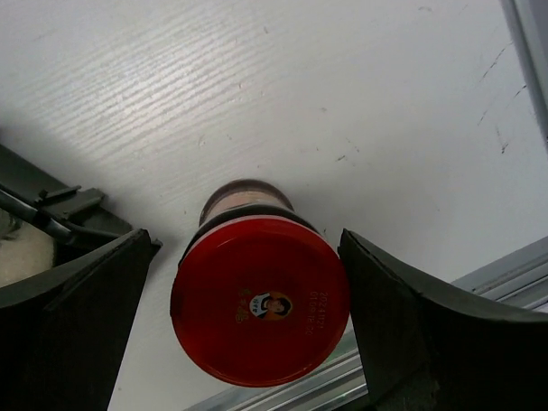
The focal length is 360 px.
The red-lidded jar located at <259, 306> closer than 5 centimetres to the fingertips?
yes

